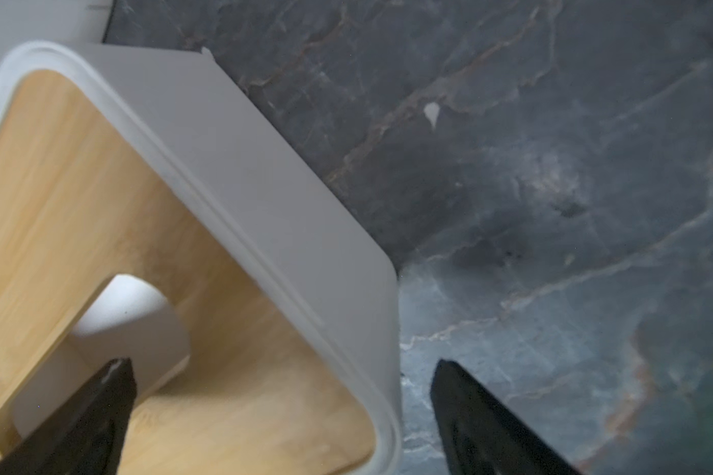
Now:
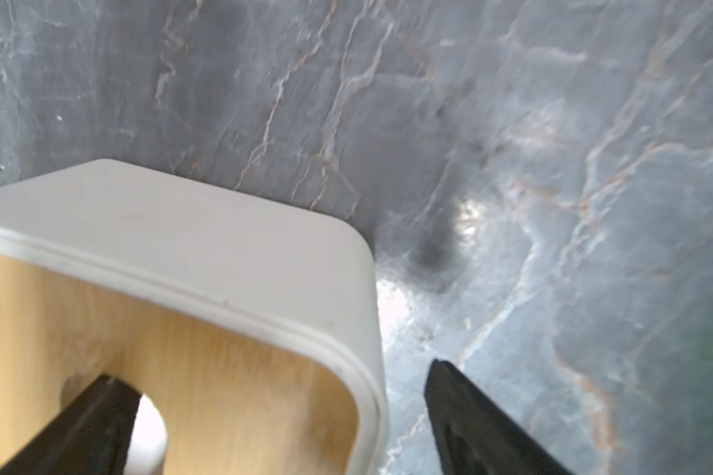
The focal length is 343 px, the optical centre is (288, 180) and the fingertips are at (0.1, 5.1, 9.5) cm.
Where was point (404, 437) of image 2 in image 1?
[423, 338]
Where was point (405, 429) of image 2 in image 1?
[427, 332]
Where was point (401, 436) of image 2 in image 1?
[421, 336]
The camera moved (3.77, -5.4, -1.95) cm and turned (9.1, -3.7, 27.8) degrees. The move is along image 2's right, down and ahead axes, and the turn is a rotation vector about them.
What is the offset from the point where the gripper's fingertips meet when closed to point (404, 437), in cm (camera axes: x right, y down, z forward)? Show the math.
In image 1: (423, 338)
Lens distortion: small
Without the rotation = (423, 338) rotated by (-9.1, 3.7, -27.8) degrees = (539, 315)
Shift in x = 539 - 404 = 135 px
Pixels from centre = 539 - 288 = 251 px
Depth = (focal length * move right - pixels from centre * move ahead) / shift = (343 * 3.77 - 251 * (-1.95)) / 135 = (1293.11 - (-489.45)) / 135 = 1782.56 / 135 = 13.2 cm
Right of the camera: about 4.5 cm
Down from the camera: about 9.2 cm
Offset = (right, down, depth) - fingertips = (4.5, 9.2, 13.2) - (0.1, 5.1, 9.5) = (4.4, 4.1, 3.7) cm
Would closing now pinch that exact spot? no
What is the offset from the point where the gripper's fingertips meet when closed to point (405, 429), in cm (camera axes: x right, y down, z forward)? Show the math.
In image 1: (427, 332)
Lens distortion: small
Without the rotation = (427, 332) rotated by (-9.1, 3.7, -27.8) degrees = (539, 307)
Shift in x = 539 - 405 = 134 px
Pixels from centre = 539 - 288 = 251 px
Depth = (focal length * move right - pixels from centre * move ahead) / shift = (343 * 3.77 - 251 * (-1.95)) / 134 = (1293.11 - (-489.45)) / 134 = 1782.56 / 134 = 13.3 cm
Right of the camera: about 4.6 cm
Down from the camera: about 9.0 cm
Offset = (right, down, depth) - fingertips = (4.6, 9.0, 13.3) - (0.1, 5.1, 9.5) = (4.5, 3.9, 3.8) cm
Would closing now pinch that exact spot? no
